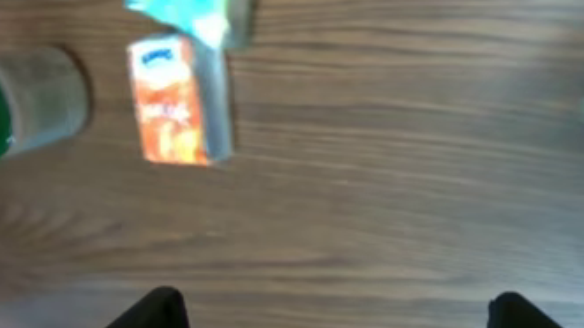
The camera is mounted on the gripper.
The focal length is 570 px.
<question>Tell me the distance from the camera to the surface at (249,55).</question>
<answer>32.6 centimetres</answer>
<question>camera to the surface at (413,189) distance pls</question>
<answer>29.7 centimetres</answer>
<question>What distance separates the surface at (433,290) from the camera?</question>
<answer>30.9 centimetres</answer>
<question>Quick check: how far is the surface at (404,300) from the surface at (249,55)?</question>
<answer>16.3 centimetres</answer>
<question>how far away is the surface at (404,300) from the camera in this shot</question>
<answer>32.2 centimetres</answer>
